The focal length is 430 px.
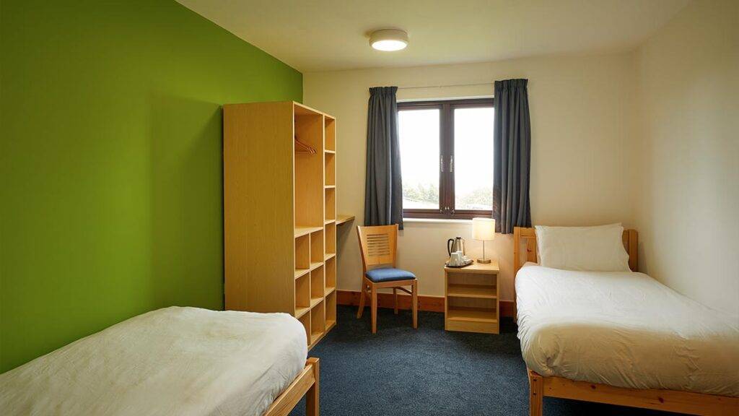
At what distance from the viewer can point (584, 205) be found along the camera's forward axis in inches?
159

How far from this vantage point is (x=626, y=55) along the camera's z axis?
3.89 metres

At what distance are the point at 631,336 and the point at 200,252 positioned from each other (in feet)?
8.69

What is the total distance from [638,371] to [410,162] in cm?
293

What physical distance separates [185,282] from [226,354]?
1176 mm

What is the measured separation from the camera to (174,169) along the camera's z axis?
2.77 metres

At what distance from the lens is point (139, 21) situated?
8.11 feet

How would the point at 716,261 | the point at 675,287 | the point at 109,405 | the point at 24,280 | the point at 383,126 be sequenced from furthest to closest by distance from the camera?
the point at 383,126 > the point at 675,287 > the point at 716,261 > the point at 24,280 > the point at 109,405

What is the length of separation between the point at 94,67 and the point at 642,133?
13.4 feet

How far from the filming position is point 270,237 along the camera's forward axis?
10.3ft

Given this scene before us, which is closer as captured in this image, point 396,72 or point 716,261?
point 716,261

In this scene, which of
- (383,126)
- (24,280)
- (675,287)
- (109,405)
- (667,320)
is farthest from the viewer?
(383,126)

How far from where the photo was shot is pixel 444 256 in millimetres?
4402

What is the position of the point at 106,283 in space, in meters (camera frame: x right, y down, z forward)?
(-1.39, 0.40, 2.27)

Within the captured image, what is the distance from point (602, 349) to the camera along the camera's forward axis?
2.09 meters

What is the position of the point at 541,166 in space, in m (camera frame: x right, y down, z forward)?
(1.65, -0.40, 4.12)

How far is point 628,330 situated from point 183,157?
9.10ft

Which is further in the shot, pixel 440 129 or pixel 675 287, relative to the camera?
pixel 440 129

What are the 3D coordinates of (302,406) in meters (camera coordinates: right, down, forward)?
(-0.41, 1.20, 2.59)

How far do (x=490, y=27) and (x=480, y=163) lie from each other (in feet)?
4.72

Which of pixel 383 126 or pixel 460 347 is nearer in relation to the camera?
pixel 460 347

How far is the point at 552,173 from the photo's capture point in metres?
4.10

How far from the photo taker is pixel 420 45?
370 cm
